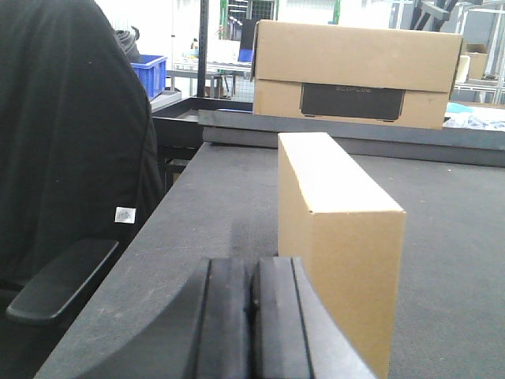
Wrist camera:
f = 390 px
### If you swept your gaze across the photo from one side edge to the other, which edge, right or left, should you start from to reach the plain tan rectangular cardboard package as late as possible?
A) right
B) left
B) left

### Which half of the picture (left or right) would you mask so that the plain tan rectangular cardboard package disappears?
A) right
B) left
A) right

